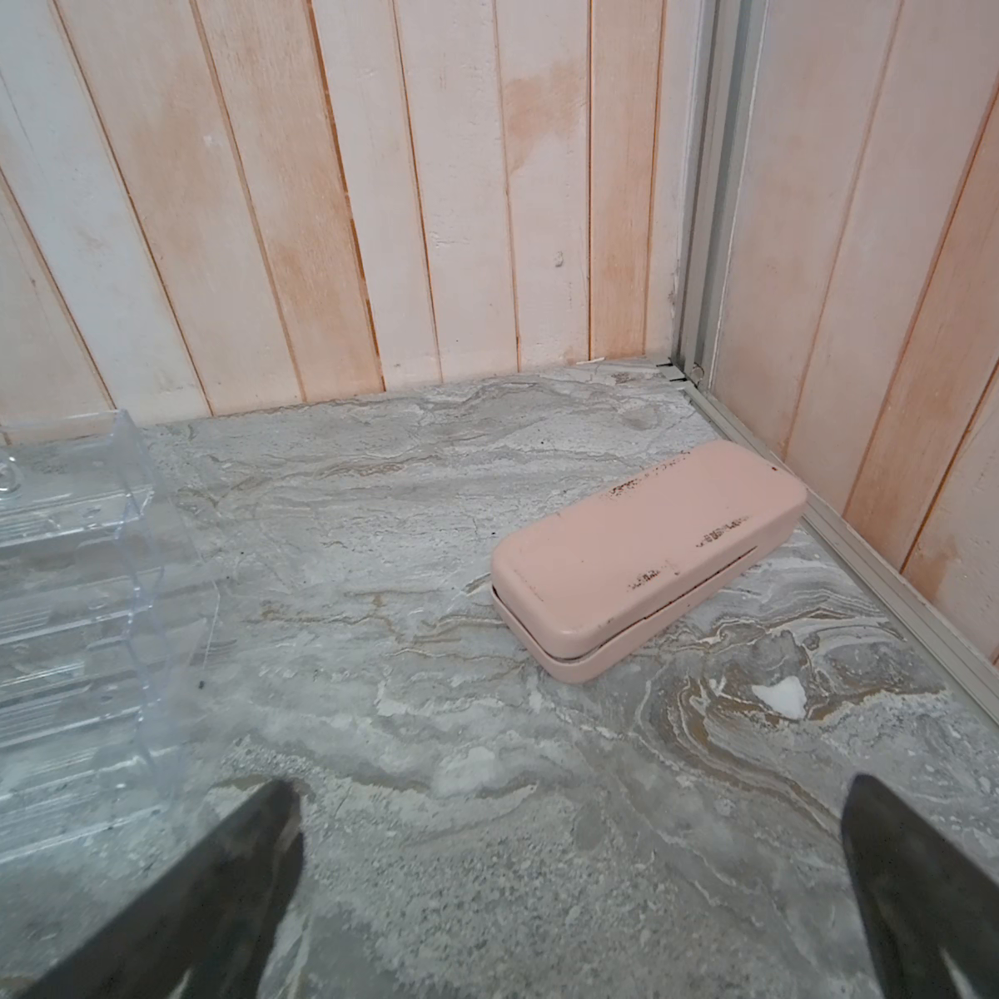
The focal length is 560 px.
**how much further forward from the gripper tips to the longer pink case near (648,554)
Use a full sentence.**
Counting only the direction the gripper points, the longer pink case near (648,554) is ahead of the jaw tips by 16.6 cm.

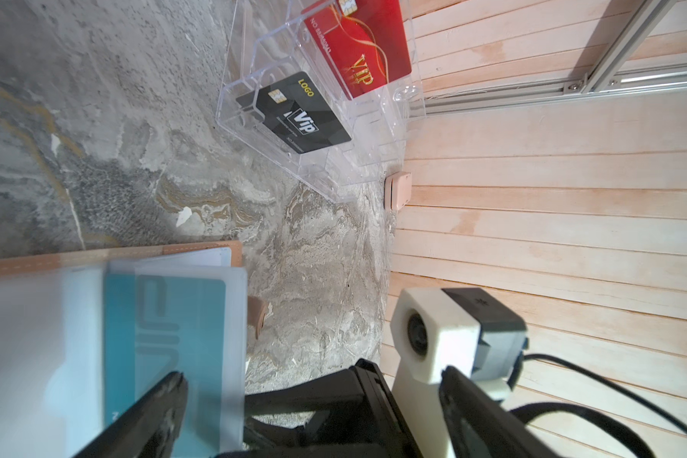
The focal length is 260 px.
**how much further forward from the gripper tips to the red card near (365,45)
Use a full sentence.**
Counting only the direction the gripper points, the red card near (365,45) is ahead of the jaw tips by 15.0 cm.

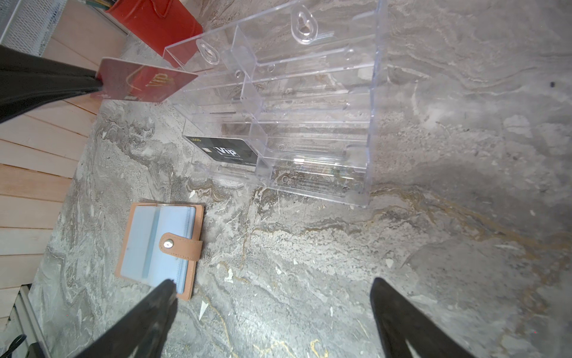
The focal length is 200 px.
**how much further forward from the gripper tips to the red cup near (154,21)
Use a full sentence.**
Counting only the direction the gripper points, the red cup near (154,21) is ahead of the jaw tips by 31.7 cm.

